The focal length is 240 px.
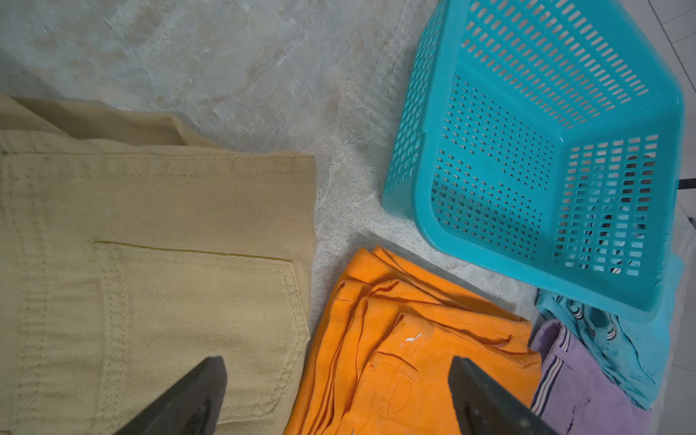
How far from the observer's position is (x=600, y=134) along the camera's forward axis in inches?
12.60

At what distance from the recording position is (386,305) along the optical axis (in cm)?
22.7

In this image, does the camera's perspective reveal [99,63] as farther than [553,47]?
No

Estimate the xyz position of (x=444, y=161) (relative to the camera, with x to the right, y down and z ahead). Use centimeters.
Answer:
(11.5, -6.3, 27.7)

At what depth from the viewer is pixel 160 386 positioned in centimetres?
15.6

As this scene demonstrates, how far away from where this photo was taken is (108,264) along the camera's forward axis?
0.476 ft

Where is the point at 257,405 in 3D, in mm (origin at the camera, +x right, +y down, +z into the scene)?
(-64, 129, 181)

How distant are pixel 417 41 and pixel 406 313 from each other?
0.894ft

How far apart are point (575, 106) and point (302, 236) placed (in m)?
0.380

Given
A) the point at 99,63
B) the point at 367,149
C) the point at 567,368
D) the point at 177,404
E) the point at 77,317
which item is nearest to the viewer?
the point at 177,404

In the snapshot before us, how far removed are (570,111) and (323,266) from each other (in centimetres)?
37.0

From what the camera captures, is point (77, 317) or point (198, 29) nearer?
point (77, 317)

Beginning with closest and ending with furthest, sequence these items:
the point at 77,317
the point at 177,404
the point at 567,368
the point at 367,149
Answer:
the point at 177,404, the point at 77,317, the point at 367,149, the point at 567,368

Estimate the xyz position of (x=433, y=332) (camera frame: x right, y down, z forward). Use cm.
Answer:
(9.0, 10.5, 24.4)

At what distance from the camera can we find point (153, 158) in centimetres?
15.2

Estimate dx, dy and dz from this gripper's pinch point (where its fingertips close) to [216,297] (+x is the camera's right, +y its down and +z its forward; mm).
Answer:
(-87, -2, 71)

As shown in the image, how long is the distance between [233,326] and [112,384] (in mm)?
70

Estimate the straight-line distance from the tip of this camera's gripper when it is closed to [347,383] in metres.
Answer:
0.148

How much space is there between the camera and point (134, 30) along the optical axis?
0.576 feet

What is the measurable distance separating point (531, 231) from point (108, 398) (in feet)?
1.461

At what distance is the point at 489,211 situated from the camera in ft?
0.987

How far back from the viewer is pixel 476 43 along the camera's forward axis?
0.264 metres

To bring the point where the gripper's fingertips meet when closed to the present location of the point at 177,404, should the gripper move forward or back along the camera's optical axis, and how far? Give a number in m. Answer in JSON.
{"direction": "back", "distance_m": 0.031}

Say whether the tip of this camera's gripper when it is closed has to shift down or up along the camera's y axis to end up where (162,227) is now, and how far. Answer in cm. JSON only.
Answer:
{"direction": "up", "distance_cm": 4.6}

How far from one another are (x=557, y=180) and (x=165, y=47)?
1.565ft

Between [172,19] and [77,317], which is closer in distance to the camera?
[77,317]

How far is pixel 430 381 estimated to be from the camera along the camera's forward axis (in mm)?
246
